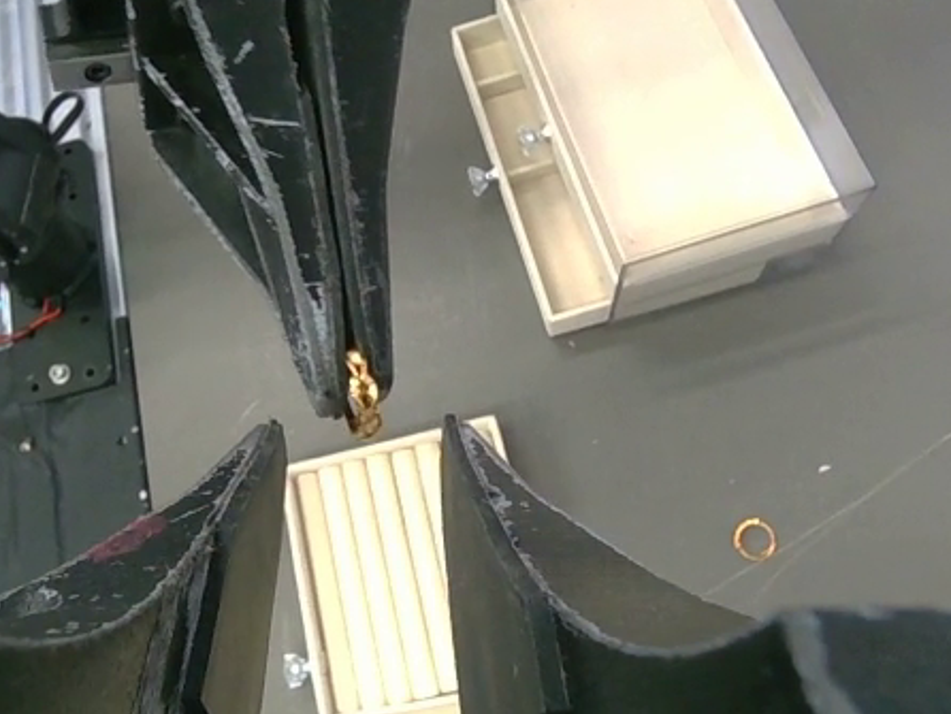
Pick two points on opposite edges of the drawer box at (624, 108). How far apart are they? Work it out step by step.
Real span ≈ 19.5 cm
Opposite edges: (489, 153), (799, 50)
Span in pixels = √((799 − 489)² + (153 − 50)²) = 327 px
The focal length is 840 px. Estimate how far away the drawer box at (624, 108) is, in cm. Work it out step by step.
Distance = focal length × real span / span in pixels = 840 × 19.5 / 327 = 50.1 cm
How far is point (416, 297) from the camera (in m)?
0.553
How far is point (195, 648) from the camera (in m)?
0.070
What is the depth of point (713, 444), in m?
0.492
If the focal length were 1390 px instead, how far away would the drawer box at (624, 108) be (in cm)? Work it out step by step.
Distance = focal length × real span / span in pixels = 1390 × 19.5 / 327 = 82.9 cm
